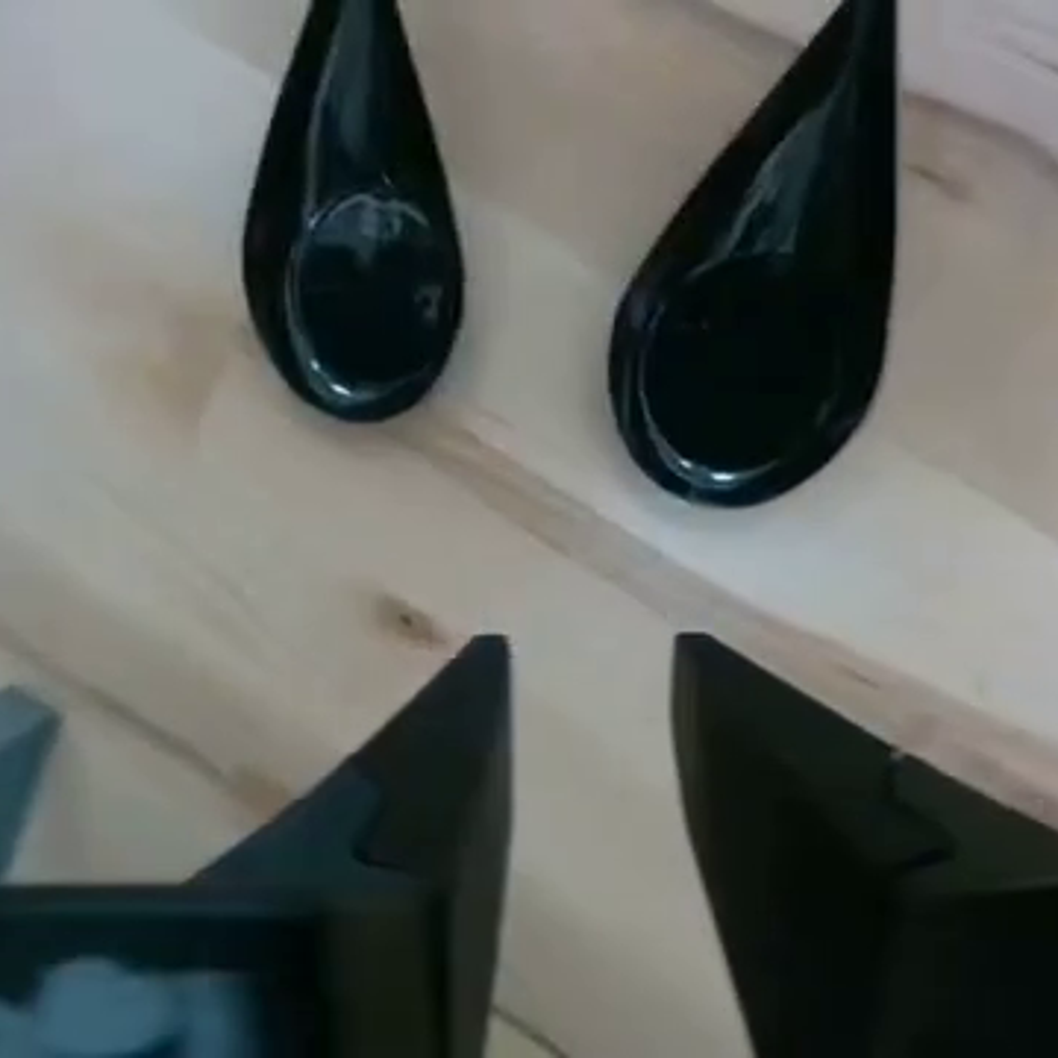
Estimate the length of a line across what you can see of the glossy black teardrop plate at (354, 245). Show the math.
True size ≈ 4.1 cm
Edge pixels: (251, 210), (451, 210)
Size in the image = 451 − 251 = 200 px
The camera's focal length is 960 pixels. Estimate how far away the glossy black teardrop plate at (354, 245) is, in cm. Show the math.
Depth = focal length × true size ÷ size in the image = 960 × 4.1 ÷ 200 = 19.7 cm
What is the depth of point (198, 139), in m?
0.211
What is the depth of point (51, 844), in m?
0.275
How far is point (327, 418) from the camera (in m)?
0.219
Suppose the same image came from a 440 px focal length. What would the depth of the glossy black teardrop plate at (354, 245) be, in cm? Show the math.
Depth = focal length × true size ÷ size in the image = 440 × 4.1 ÷ 200 = 9.0 cm
